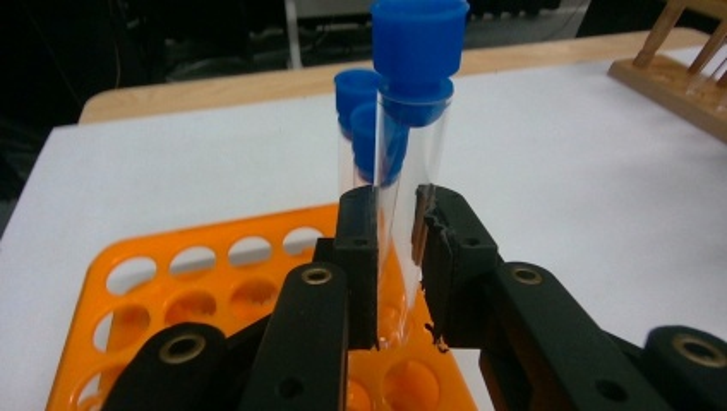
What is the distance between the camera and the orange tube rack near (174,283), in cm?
14.2 cm
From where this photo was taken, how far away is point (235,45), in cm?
152.6 cm
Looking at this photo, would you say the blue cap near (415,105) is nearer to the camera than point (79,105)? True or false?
true
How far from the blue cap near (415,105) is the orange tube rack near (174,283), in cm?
12.3 cm
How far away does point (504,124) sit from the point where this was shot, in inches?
12.5 in
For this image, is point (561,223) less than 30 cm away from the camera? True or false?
true
